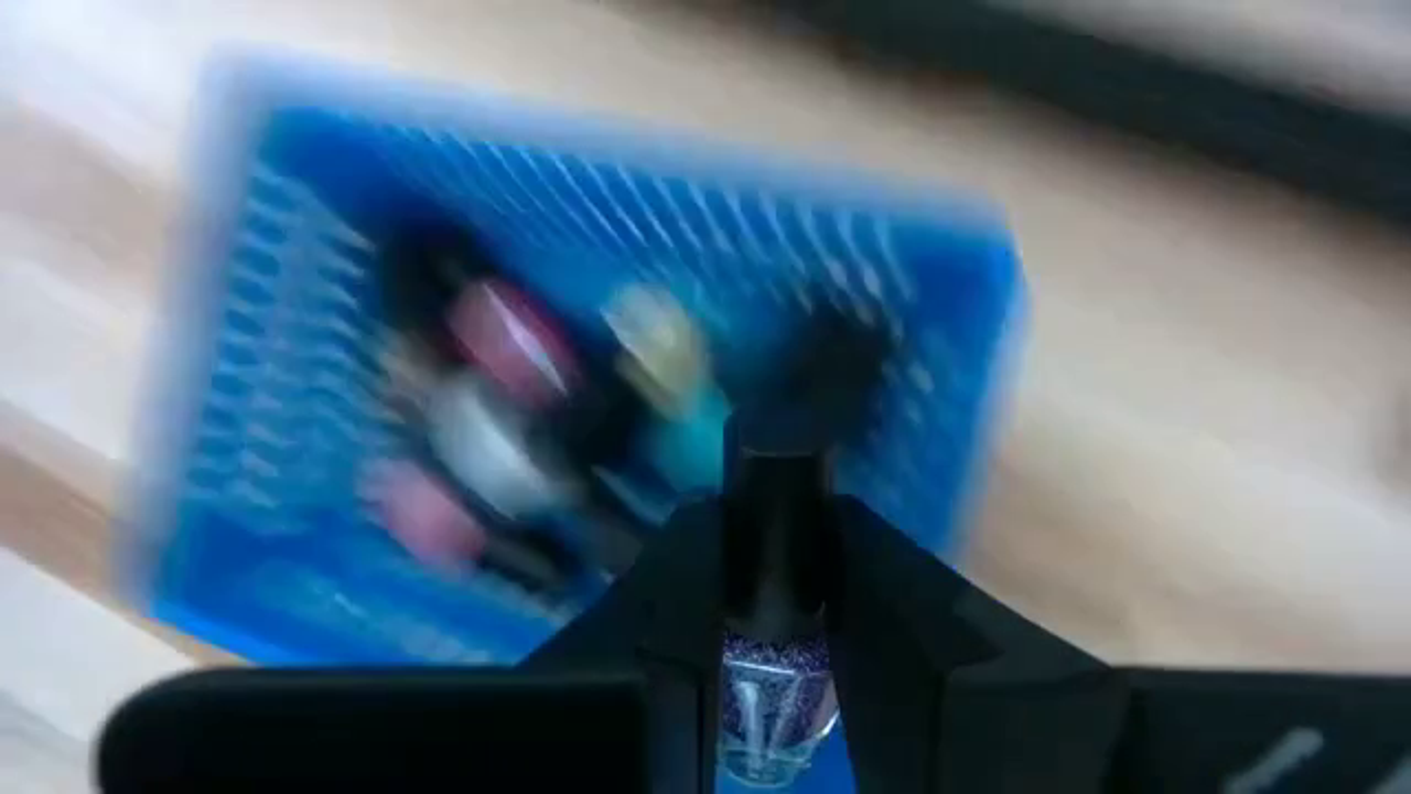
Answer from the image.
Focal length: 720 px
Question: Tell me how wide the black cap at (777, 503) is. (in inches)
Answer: 0.5 inches

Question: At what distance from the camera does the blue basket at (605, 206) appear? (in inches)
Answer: 6.2 inches

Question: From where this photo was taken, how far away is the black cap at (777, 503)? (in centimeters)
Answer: 9.2 centimeters

